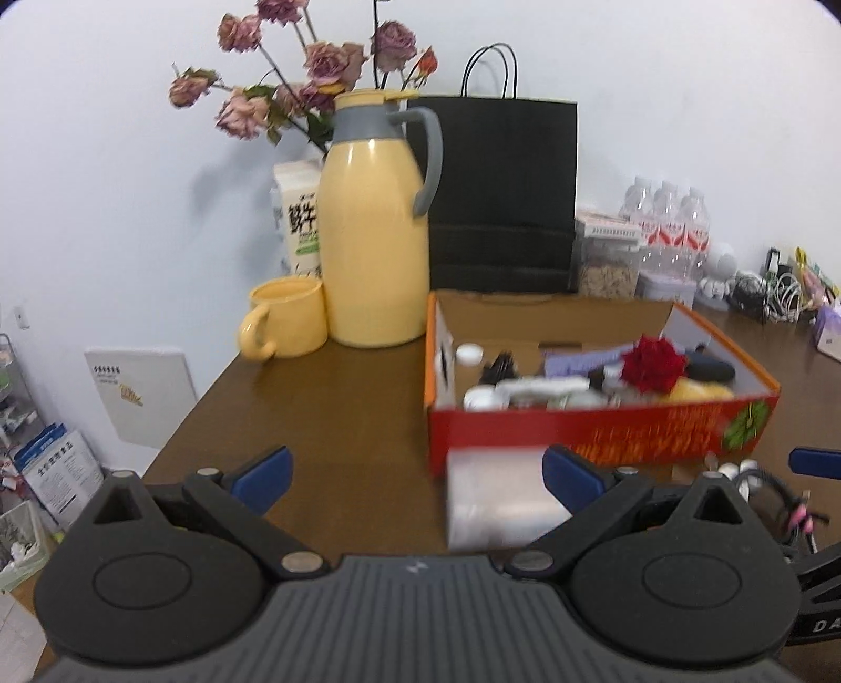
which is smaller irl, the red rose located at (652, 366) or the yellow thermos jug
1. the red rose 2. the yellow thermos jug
1.
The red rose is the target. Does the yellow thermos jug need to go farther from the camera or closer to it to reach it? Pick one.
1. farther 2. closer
2.
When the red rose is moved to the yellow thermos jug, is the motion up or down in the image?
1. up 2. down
1.
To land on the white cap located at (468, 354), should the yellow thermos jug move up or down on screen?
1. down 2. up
1.
